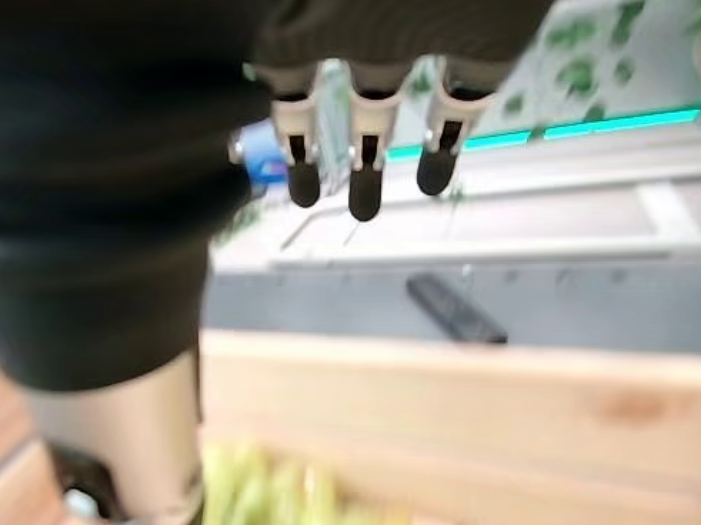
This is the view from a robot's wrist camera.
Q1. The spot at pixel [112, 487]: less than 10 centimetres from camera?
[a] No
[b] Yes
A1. b

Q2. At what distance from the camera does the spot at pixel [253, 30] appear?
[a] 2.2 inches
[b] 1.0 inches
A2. a

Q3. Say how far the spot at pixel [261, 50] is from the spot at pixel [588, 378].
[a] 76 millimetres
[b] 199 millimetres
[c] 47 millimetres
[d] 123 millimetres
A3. b

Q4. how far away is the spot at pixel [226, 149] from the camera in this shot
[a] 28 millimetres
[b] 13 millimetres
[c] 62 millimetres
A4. c

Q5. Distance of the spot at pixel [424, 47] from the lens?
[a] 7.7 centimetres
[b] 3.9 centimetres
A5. a

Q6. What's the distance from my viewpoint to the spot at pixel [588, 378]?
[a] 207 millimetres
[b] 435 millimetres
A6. a

